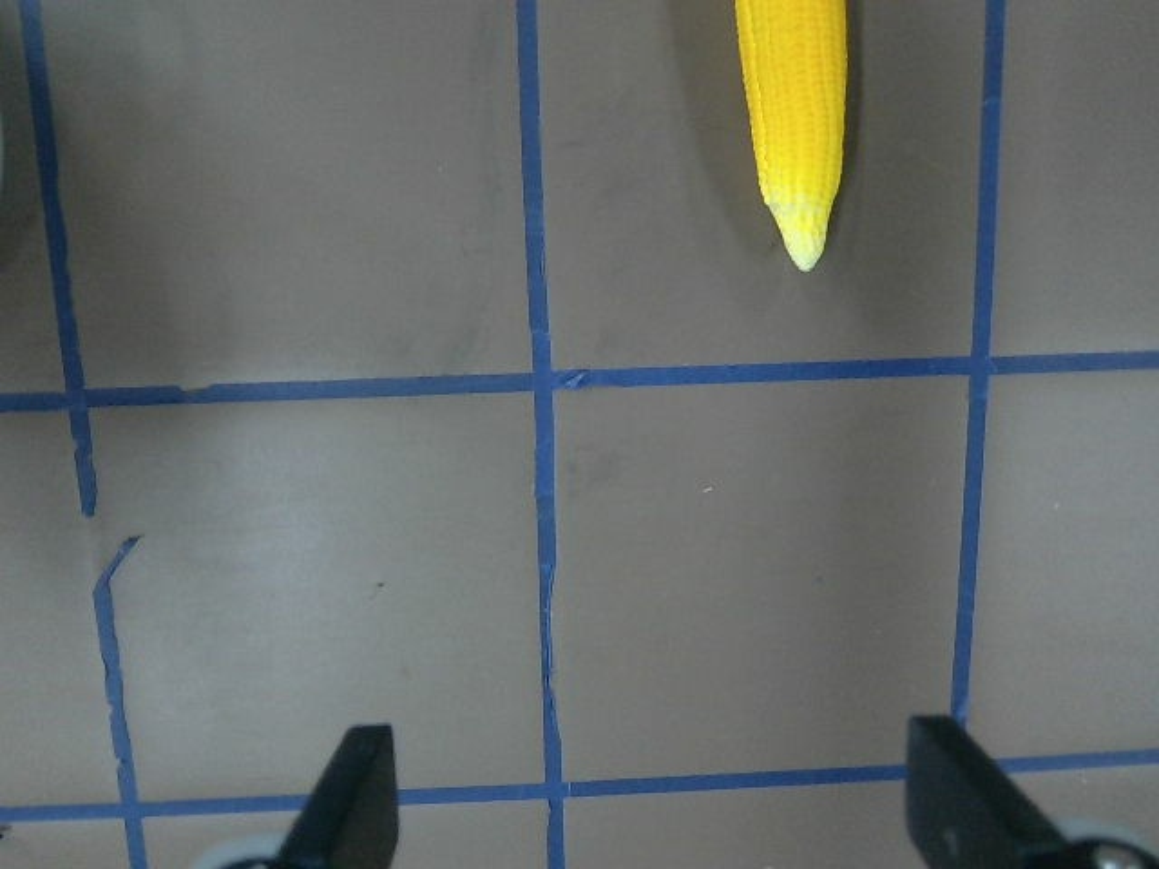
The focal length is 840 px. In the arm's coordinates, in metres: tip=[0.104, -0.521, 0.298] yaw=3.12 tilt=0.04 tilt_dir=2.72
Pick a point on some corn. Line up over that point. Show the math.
Corn: at (794, 58)
Spot straight below the gripper: (588, 478)
Offset right in the image ≈ 0.095 m
Offset up in the image ≈ 0.197 m
Image right, in the arm's axes = (cos(yaw), sin(yaw)) = (cos(3.12), sin(3.12)) = (-1.000, 0.022)
Image up, in the arm's axes = (-sin(yaw), cos(yaw)) = (-0.022, -1.000)
Move = offset right · image right + offset up · image up = 0.095 · (-1.000, 0.022) + 0.197 · (-0.022, -1.000) = (-0.099, -0.195) m
Goal = tip + move = (0.104, -0.521) + (-0.099, -0.195) = (0.005, -0.716) m
Distance to move = √((-0.099)² + (-0.195)²) = 0.219 m
Lined up before moving (within 0.02 m)? 0.219 ≥ 0.02, so no
